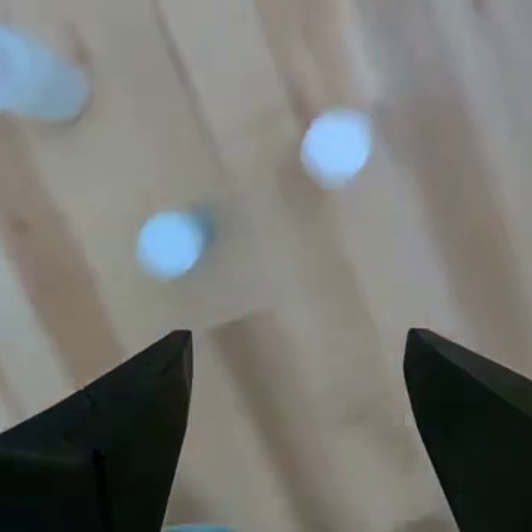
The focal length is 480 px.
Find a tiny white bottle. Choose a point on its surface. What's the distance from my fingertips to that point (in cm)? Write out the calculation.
Where the fingertips would meet: at (302, 351), depth ≈ 10.9 cm
Tiny white bottle: at (16, 76), depth ≈ 19.9 cm
Ahead = object depth - fingertip depth = 19.9 - 10.9 = 9.0 cm
Right of the fingertips ≈ -11.0 cm
Down from the fingertips ≈ -9.9 cm
Total distance = sqrt(ahead^2 + right^2 + down^2) = sqrt(9.0^2 + (-11.0)^2 + (-9.9)^2) = 17.3 cm
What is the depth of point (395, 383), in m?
0.275
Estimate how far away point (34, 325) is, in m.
0.284
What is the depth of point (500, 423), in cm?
7.0
